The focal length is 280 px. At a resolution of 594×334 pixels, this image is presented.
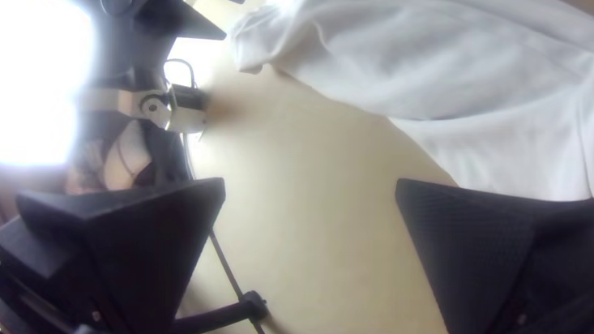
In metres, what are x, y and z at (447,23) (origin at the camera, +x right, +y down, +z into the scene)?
(0.130, -0.118, 0.189)

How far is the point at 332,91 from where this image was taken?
10.93 inches

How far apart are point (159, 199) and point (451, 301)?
91mm

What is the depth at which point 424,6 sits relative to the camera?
20.2cm

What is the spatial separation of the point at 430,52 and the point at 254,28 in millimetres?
185

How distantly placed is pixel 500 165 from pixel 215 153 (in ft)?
1.27

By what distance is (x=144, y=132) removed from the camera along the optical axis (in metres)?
1.91

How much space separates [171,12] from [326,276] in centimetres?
33.0

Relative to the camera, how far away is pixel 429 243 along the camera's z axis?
0.273 feet

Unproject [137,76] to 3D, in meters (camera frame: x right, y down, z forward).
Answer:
(-0.263, -0.134, 0.382)

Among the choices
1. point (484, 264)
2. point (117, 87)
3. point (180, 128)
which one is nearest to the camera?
point (484, 264)

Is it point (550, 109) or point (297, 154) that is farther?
point (297, 154)

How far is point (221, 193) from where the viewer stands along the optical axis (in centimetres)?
11.2

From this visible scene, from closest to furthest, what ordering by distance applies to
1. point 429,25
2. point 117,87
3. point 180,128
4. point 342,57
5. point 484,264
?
1. point 484,264
2. point 429,25
3. point 342,57
4. point 117,87
5. point 180,128

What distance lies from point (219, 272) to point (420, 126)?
39.1 centimetres

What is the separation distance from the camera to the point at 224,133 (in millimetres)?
415

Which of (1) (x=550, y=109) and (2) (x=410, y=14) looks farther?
(2) (x=410, y=14)

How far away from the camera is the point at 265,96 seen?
351 mm

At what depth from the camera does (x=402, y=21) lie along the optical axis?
21.9 cm

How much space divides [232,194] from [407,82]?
286 millimetres

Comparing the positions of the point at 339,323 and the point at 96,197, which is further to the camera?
the point at 339,323

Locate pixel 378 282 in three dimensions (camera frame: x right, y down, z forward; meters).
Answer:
(0.075, 0.114, 0.245)

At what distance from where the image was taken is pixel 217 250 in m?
0.44
